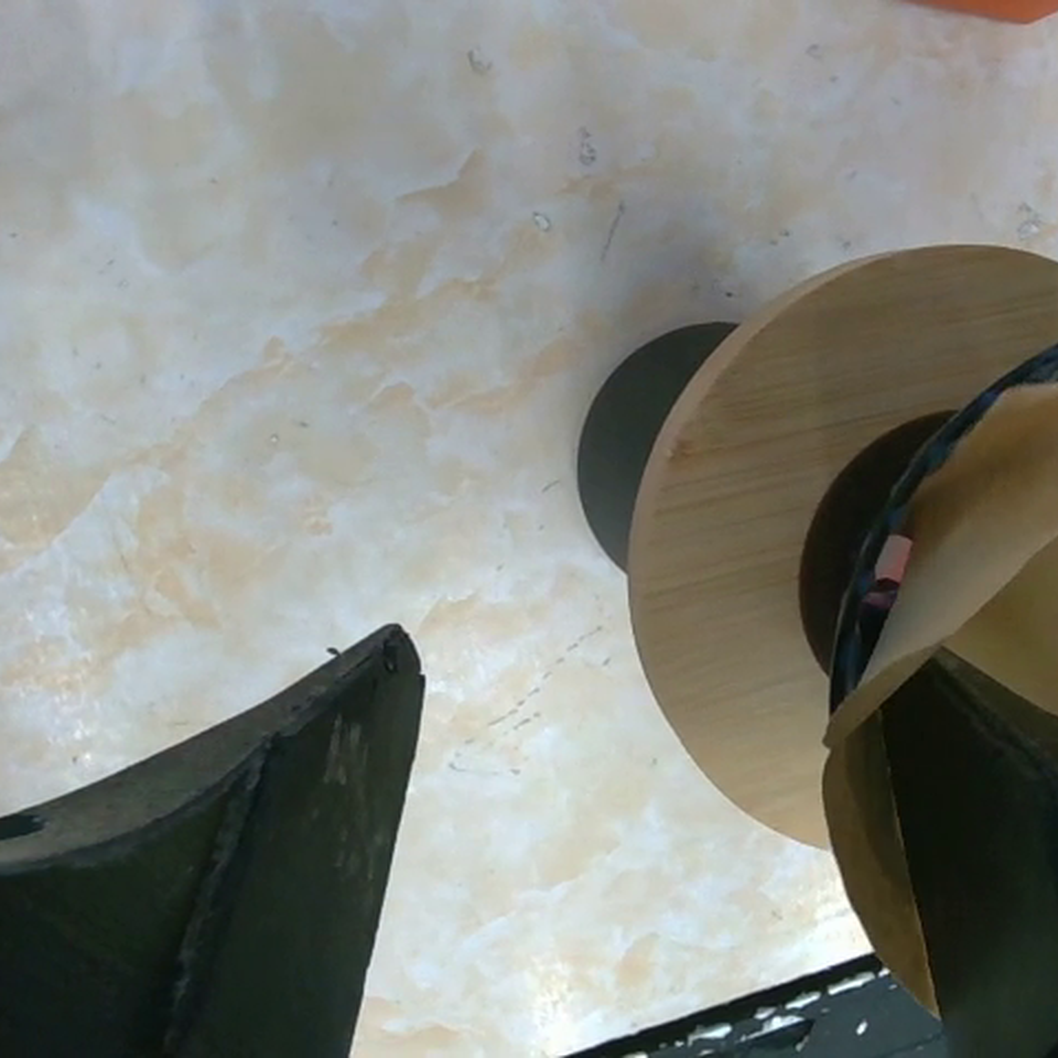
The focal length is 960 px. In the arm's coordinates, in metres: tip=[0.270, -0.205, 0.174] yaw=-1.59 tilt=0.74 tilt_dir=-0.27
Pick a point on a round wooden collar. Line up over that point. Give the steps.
Round wooden collar: at (882, 342)
Going straight down, the gripper lands at: (624, 622)
Offset right in the image ~ 0.045 m
Offset up in the image ~ 0.049 m
Image right, in the arm's axes = (cos(yaw), sin(yaw)) = (cos(-1.59), sin(-1.59)) = (-0.019, -1.000)
Image up, in the arm's axes = (-sin(yaw), cos(yaw)) = (1.000, -0.019)
Move = offset right * image right + offset up * image up = 0.045 * (-0.019, -1.000) + 0.049 * (1.000, -0.019) = (0.048, -0.046) m
Goal = tip + move = (0.270, -0.205) + (0.048, -0.046) = (0.318, -0.251) m
Distance to move = sqrt(0.048**2 + (-0.046)**2) = 0.066 m
Lined up already (within 0.02 m)? 0.066 >= 0.02, so no
